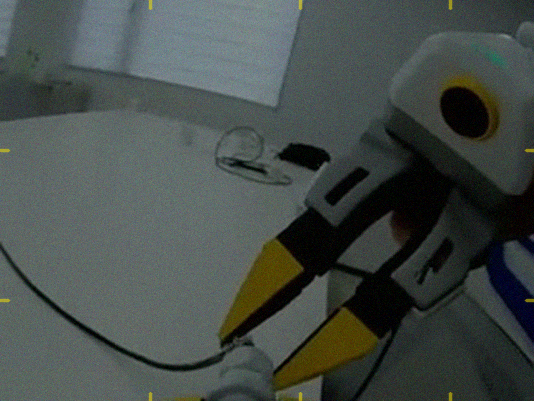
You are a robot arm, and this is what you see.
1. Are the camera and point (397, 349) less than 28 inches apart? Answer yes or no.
yes
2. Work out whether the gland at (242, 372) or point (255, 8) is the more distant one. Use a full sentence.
Seen from the camera, of the gland at (242, 372) and point (255, 8) the further one is point (255, 8).
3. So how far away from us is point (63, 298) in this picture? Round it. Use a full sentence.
The distance from the camera to point (63, 298) is 16 inches.
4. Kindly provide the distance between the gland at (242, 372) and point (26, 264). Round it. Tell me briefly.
Straight-line distance, the gland at (242, 372) to point (26, 264): 17 inches.
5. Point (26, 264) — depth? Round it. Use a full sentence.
Relative to the camera, point (26, 264) sits at a depth of 17 inches.
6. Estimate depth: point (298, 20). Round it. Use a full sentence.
From where the picture was taken, point (298, 20) is about 90 inches away.
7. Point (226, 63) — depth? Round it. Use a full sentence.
From the viewpoint of this photo, point (226, 63) is 97 inches away.
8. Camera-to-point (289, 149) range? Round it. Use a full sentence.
The z-distance from the camera to point (289, 149) is 68 inches.
